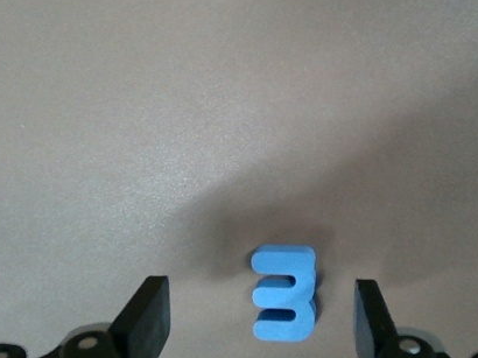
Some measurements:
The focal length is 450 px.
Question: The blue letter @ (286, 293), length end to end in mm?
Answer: Approx. 38 mm.

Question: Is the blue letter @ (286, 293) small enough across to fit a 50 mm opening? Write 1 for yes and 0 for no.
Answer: 1

